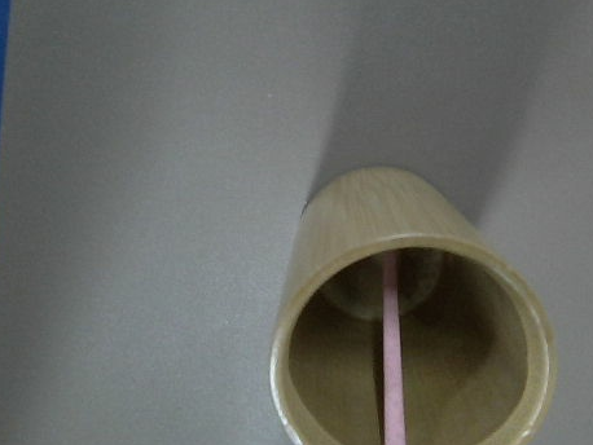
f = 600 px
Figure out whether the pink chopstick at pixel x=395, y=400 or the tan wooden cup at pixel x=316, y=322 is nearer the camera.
pink chopstick
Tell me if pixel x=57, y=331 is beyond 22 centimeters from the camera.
Yes
